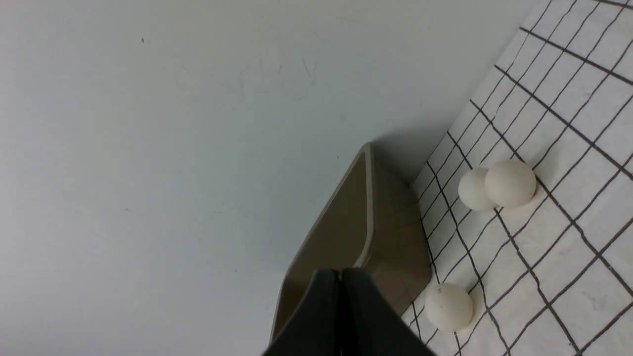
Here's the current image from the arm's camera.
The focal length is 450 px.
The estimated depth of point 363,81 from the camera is five hundred seventy-six millimetres.
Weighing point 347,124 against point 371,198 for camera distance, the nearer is point 371,198.
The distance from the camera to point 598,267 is two hundred ninety-one millimetres.
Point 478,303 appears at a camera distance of three hundred ninety-three millimetres.
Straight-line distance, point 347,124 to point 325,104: forty-two millimetres.
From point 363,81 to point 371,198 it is one hundred sixty-nine millimetres.
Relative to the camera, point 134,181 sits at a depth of six hundred sixty-four millimetres.
